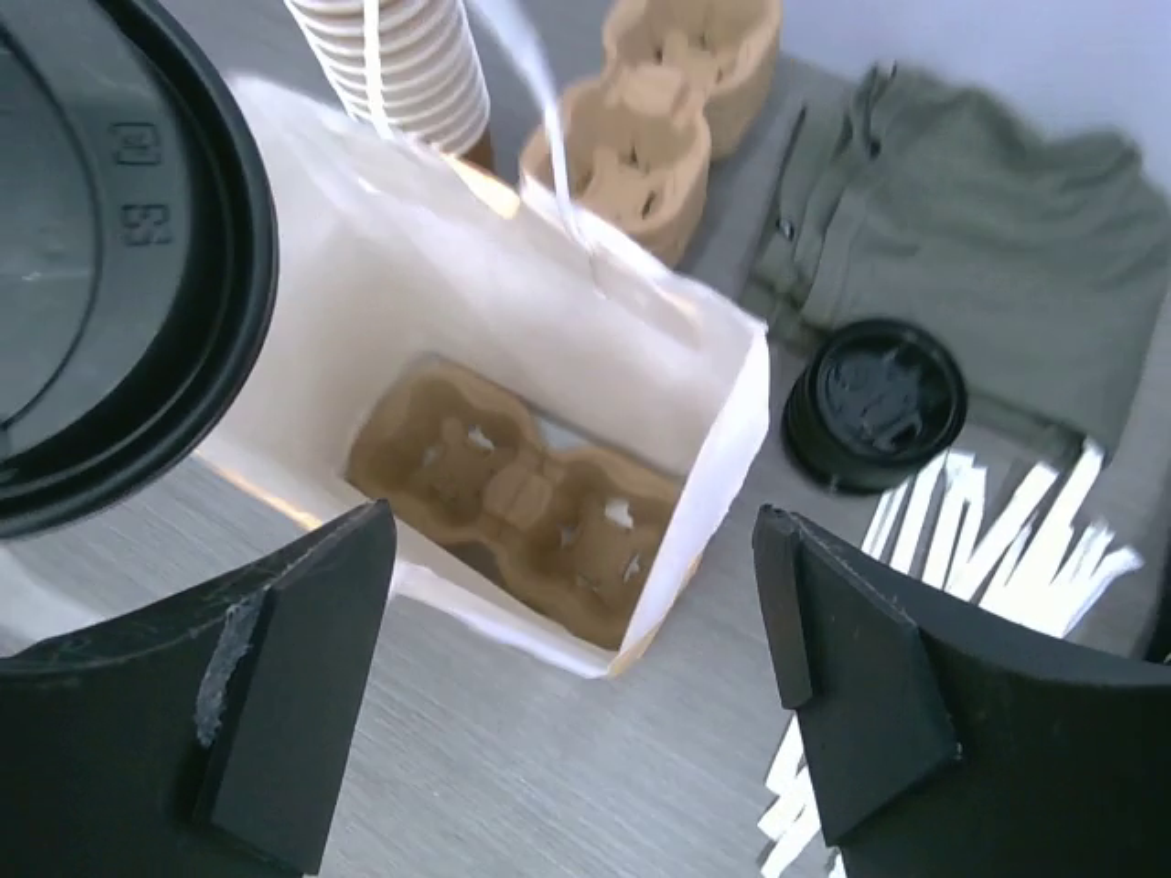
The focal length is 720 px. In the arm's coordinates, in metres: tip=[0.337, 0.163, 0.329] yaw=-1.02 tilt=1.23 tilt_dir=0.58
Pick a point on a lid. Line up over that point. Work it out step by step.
Lid: pixel (136, 220)
Spot straight below the gripper: (620, 638)
Error right in the picture ≈ -0.050 m
Error up in the picture ≈ 0.022 m
Picture right, in the arm's axes = (cos(yaw), sin(yaw)) = (cos(-1.02), sin(-1.02)) = (0.523, -0.852)
Picture up, in the arm's axes = (-sin(yaw), cos(yaw)) = (0.852, 0.523)
Move = error right · picture right + error up · picture up = -0.050 · (0.523, -0.852) + 0.022 · (0.852, 0.523) = (-0.007, 0.054) m
Target = tip + move = (0.337, 0.163) + (-0.007, 0.054) = (0.330, 0.217) m
Length of the move = √((-0.007)² + 0.054²) = 0.054 m
Lined up before moving (within 0.02 m)? 0.054 ≥ 0.02, so no
